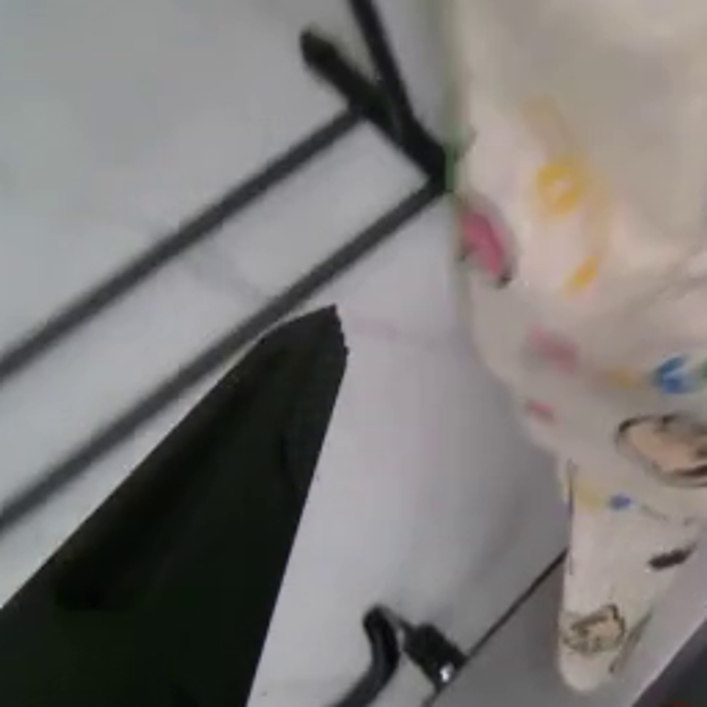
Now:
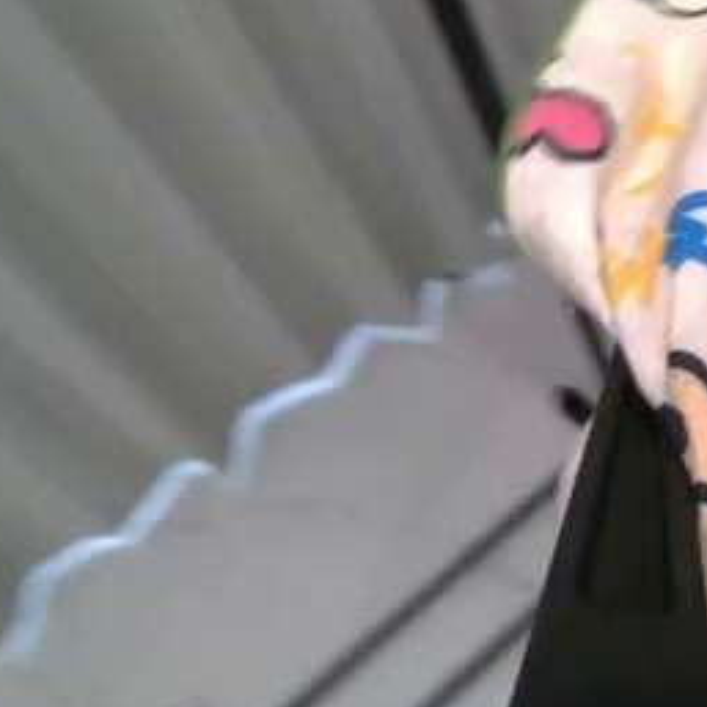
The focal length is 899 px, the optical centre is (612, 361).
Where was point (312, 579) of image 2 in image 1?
out of view
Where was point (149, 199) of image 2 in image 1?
out of view
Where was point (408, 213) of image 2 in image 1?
out of view
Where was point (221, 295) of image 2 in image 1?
out of view
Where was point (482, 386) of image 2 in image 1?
[200, 19]
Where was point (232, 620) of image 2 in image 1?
out of view
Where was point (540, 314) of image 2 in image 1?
out of view
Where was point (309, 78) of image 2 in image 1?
out of view
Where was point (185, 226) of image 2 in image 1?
out of view
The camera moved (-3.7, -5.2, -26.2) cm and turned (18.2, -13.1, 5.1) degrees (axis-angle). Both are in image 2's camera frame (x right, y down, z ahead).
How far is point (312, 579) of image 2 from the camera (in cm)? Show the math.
Match in image 1: out of view, so can't triangulate
Estimated depth ≈ 132.9 cm
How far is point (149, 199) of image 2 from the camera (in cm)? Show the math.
Match in image 1: out of view, so can't triangulate
Estimated depth ≈ 127.4 cm
